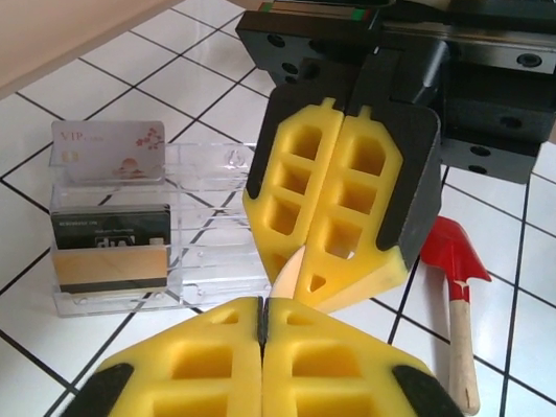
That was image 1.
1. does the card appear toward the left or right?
left
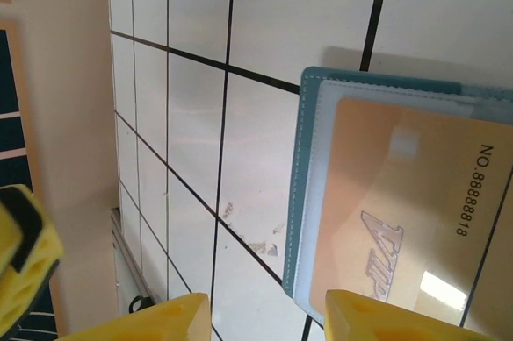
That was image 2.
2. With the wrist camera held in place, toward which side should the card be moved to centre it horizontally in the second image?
left
